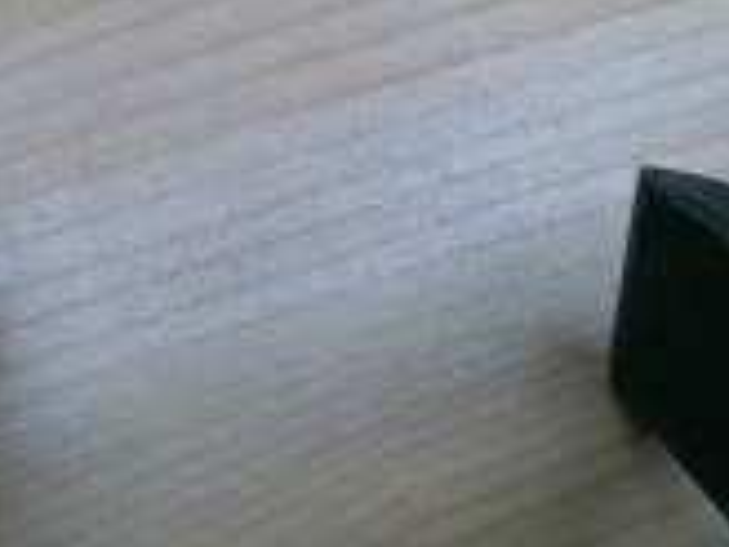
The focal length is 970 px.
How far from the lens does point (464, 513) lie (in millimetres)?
105

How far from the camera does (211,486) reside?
101 millimetres

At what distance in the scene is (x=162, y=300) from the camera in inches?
4.24

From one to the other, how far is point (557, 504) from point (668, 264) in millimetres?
32

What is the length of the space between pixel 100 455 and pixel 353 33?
0.207ft

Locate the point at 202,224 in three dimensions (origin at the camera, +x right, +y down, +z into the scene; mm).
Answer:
(-19, -6, 112)

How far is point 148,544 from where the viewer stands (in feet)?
0.32

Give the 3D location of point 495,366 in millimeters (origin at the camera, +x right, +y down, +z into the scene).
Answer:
(14, 10, 112)

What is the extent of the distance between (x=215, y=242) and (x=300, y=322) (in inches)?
0.53

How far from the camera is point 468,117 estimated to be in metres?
0.12

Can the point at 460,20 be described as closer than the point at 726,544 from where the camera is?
No

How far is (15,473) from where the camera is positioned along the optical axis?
0.320ft

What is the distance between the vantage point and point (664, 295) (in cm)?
8.7

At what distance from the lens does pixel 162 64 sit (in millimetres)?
120

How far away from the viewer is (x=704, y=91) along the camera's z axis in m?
0.13

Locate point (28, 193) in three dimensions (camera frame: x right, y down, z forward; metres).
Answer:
(-0.040, -0.009, 0.110)

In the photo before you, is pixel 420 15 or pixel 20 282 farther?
pixel 420 15

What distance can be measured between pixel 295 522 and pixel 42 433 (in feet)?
0.09

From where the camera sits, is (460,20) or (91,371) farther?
(460,20)
